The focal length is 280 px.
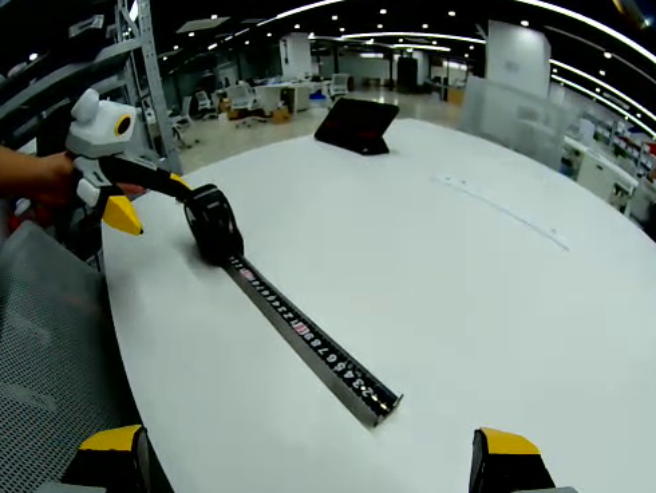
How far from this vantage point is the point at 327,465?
5.79 inches

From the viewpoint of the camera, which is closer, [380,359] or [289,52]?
[380,359]

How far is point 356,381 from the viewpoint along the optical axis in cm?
18.7

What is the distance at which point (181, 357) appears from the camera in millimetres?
216

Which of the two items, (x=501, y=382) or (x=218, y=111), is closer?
(x=501, y=382)

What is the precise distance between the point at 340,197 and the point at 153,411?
0.388 m

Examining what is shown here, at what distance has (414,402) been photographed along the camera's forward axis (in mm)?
185

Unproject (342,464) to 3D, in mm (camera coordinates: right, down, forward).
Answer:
(12, 143, 148)

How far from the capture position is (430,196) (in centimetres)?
46.6

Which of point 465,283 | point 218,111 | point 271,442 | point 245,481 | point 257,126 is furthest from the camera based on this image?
point 218,111

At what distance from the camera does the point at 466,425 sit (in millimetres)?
165

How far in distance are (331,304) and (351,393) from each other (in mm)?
100

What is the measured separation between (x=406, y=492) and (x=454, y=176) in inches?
22.67

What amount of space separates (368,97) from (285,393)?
19.078ft

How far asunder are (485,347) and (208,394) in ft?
0.812

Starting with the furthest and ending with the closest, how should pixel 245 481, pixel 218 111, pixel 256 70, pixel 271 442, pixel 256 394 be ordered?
pixel 256 70 > pixel 218 111 > pixel 256 394 > pixel 271 442 > pixel 245 481

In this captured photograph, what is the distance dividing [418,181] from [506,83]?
90.9cm

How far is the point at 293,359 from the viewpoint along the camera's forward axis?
219 mm

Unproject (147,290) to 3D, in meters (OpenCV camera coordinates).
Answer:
(-0.217, 0.046, 0.290)

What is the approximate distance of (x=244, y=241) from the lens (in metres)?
0.359

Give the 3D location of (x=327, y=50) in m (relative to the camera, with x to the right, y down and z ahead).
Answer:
(0.061, -4.244, 5.020)

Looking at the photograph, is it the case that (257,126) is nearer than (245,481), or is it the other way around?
(245,481)

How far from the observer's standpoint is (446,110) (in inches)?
189.33
